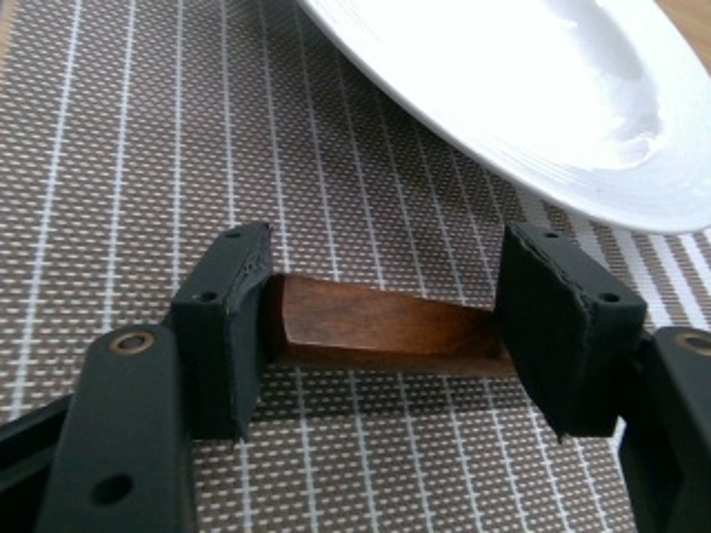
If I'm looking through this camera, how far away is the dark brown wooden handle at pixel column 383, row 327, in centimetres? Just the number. 9.3
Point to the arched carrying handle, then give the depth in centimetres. Not in this picture.
